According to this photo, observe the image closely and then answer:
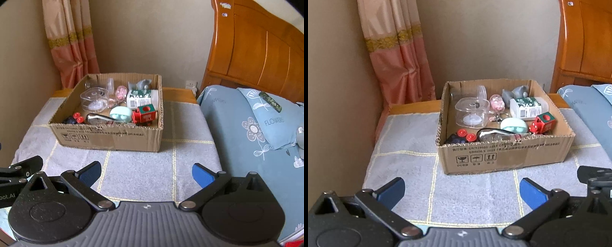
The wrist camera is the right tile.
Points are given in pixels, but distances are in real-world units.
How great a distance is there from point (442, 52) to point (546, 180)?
2.854ft

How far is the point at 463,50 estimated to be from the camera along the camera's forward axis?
0.938m

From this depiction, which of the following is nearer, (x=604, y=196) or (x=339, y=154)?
(x=604, y=196)

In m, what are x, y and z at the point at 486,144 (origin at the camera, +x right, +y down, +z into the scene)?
(0.042, 0.032, 0.274)

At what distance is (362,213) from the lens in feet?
0.251

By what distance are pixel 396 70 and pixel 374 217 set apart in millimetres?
712

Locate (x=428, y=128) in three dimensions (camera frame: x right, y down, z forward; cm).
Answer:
(-7.7, 1.1, 43.0)

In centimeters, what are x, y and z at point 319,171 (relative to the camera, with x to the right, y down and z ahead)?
(-41.5, 13.0, 38.5)

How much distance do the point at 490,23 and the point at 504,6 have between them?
12.8 cm

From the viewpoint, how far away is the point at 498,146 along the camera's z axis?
0.281 metres

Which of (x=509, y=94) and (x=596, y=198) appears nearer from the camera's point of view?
(x=596, y=198)

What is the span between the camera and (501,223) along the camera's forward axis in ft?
0.794

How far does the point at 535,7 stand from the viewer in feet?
2.437

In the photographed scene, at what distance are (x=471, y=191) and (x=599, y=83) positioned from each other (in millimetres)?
965

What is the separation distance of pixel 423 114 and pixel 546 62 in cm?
85.2

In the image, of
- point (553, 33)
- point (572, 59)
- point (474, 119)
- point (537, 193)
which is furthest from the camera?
point (553, 33)

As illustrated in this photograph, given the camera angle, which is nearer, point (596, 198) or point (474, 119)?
point (596, 198)

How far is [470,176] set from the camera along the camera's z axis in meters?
0.319

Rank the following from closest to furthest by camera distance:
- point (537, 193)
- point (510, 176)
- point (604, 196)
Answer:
1. point (604, 196)
2. point (537, 193)
3. point (510, 176)

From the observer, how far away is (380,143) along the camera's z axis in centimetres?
40.0

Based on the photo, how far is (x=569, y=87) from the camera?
0.775 m

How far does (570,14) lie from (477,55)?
574 millimetres

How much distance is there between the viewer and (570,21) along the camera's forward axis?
2.069 ft
